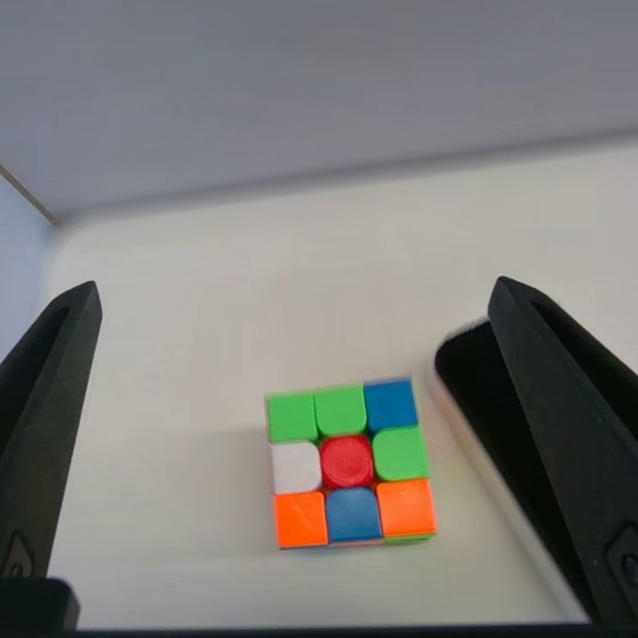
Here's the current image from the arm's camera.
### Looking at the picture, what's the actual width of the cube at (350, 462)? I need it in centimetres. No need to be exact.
6 centimetres

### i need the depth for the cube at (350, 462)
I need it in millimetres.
211 millimetres

